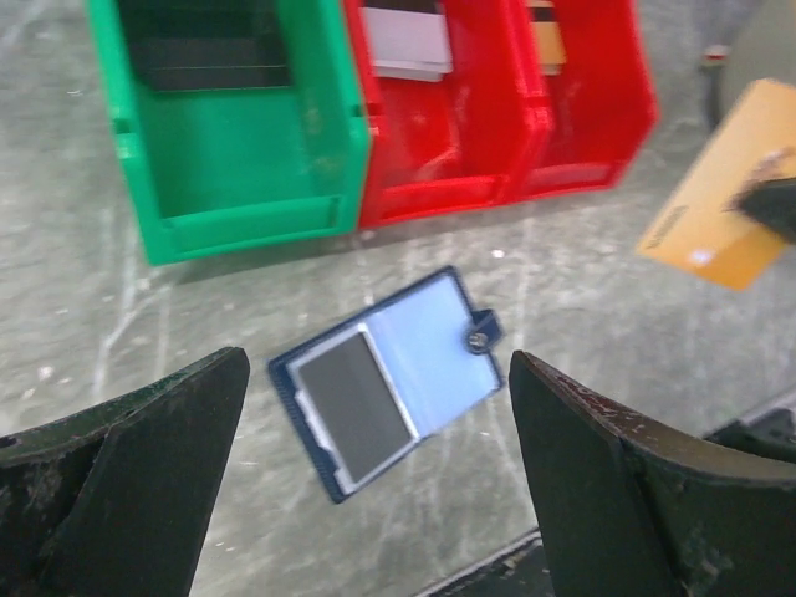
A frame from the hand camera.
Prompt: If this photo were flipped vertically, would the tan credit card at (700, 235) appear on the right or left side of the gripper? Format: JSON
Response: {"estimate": "right"}

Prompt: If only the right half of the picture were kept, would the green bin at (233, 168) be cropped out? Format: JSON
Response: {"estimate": "yes"}

